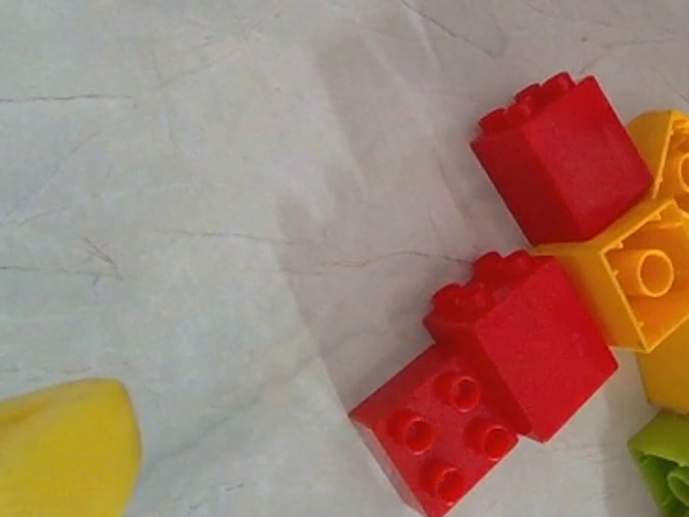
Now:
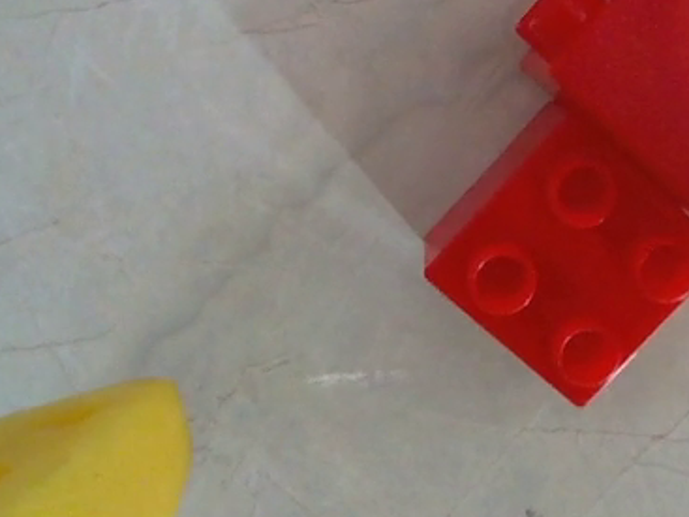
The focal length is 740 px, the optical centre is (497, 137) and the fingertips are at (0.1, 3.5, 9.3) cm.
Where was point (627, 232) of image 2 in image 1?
[480, 418]
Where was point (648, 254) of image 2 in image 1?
[489, 432]
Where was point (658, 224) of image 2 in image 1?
[495, 417]
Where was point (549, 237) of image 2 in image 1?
[444, 414]
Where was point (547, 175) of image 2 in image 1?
[449, 380]
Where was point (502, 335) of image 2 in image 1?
[404, 469]
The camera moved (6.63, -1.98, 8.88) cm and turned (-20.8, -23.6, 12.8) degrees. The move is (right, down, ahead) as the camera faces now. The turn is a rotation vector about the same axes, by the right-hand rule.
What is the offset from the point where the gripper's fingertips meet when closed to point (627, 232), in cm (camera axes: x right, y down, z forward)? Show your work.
Match in image 1: (480, 418)
Lens distortion: small
Corrected for the turn = (480, 418) rotated by (20.8, 23.6, -12.8) degrees = (827, 109)
Shift in x = 827 − 627 = 200 px
Pixels from centre = 827 − 497 = 330 px
Depth = (focal length × move right − pixels from centre × move ahead) / shift = (740 × 6.63 − 330 × 8.88) / 200 = (4906.2 − 2930.4) / 200 = 1975.8 / 200 = 9.9 cm
Right of the camera = (x − centre x) × depth / focal length = (627 − 497) × 9.9 / 740 = 1.7 cm
Down from the camera = (y − centre y) × depth / focal length = (232 − 137) × 9.9 / 740 = 1.3 cm
From the fingertips = (right, down, depth) − fingertips = (1.7, 1.3, 9.9) − (0.1, 3.5, 9.3) = (1.6, -2.2, 0.6) cm
Between the fingers? no
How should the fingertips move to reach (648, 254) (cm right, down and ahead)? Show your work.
Match in image 1: (489, 432)
Lens distortion: small
Corrected for the turn = (489, 432) rotated by (20.8, 23.6, -12.8) degrees = (839, 120)
Shift in x = 839 − 648 = 191 px
Pixels from centre = 839 − 497 = 342 px
Depth = (focal length × move right − pixels from centre × move ahead) / shift = (740 × 6.63 − 342 × 8.88) / 191 = (4906.2 − 3036.96) / 191 = 1869.24 / 191 = 9.8 cm
Right of the camera = (x − centre x) × depth / focal length = (648 − 497) × 9.8 / 740 = 2.0 cm
Down from the camera = (y − centre y) × depth / focal length = (254 − 137) × 9.8 / 740 = 1.5 cm
From the fingertips = (right, down, depth) − fingertips = (2.0, 1.5, 9.8) − (0.1, 3.5, 9.3) = (1.9, -2.0, 0.5) cm
Between the fingers? maybe
